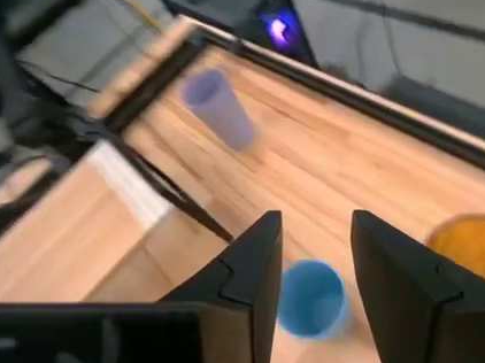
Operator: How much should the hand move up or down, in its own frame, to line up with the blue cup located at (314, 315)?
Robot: down: 28.2 centimetres
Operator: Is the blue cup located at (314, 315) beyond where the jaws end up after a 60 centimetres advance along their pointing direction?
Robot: no
